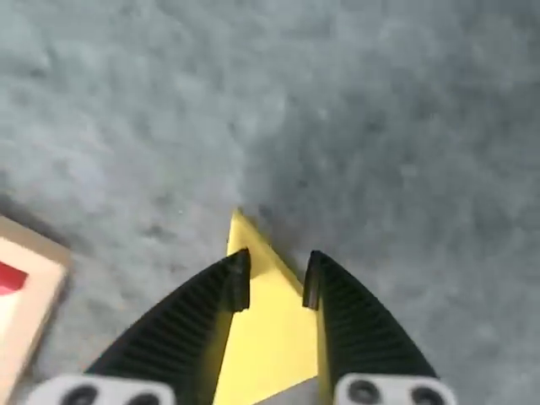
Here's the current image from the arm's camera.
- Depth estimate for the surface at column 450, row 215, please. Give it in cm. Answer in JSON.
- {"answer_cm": 11.1}
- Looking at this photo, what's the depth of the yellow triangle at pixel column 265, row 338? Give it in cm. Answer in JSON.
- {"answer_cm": 12.8}
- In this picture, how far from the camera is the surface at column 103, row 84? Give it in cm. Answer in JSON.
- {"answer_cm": 9.7}
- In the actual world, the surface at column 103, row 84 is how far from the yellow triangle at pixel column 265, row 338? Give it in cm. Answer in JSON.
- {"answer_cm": 9.1}
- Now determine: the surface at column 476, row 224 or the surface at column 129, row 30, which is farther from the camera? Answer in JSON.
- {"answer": "surface at column 476, row 224"}
